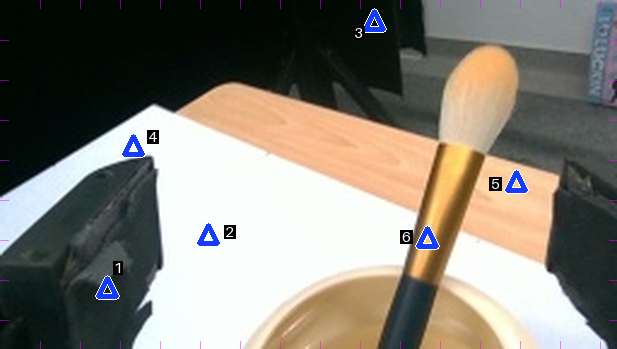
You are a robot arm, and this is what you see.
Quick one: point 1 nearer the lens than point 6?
Yes
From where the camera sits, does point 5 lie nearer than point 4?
Yes
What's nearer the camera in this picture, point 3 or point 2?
point 2
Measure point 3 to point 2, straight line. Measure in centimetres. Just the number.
115.6
